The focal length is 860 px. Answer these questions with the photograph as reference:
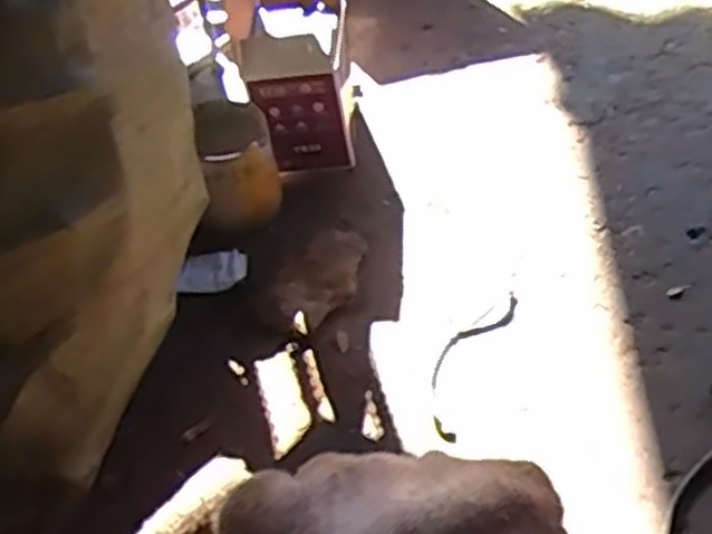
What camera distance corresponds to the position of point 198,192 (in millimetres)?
1101

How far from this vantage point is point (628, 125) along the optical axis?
1.315 m

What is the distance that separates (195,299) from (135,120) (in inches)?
14.03

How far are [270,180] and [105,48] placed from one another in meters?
0.448

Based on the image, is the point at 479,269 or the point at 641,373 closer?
the point at 641,373

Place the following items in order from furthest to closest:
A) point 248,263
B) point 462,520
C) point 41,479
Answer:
point 248,263, point 41,479, point 462,520

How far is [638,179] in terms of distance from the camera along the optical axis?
1210 millimetres

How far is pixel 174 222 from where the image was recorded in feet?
3.149

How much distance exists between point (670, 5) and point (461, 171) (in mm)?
584

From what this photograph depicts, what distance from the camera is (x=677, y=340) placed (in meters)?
1.010

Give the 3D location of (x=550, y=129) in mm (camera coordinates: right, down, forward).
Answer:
(305, -216, 1321)

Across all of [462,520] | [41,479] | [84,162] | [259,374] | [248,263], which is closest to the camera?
[462,520]

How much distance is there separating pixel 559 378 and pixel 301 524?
78.9 cm

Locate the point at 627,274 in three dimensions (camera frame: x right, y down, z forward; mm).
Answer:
(355, 9, 1095)

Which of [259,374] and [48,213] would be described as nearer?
[48,213]

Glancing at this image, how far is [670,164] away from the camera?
4.051 ft

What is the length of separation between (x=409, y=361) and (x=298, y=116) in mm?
421

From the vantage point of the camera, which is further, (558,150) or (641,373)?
(558,150)

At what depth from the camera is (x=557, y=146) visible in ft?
4.229

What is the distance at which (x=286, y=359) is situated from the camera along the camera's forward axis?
43.34 inches

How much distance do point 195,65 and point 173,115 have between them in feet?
2.120

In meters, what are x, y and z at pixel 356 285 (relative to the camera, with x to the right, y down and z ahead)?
(0.002, 0.024, 1.146)

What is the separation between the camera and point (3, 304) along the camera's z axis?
0.832 m
